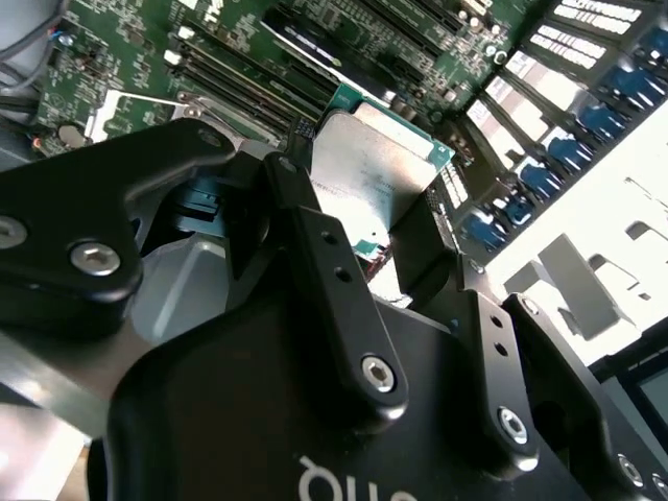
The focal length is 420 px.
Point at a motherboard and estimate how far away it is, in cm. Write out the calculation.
Location: (263, 62)
Endpoints: (48, 77), (485, 77)
Size in the image = 485 − 48 = 437 px
Real size ≈ 33.4 cm
Distance = focal length × real size ÷ size in the image = 420 × 33.4 ÷ 437 = 32.1 cm
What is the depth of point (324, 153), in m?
0.14
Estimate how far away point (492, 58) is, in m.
0.30
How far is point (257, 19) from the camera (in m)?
0.29
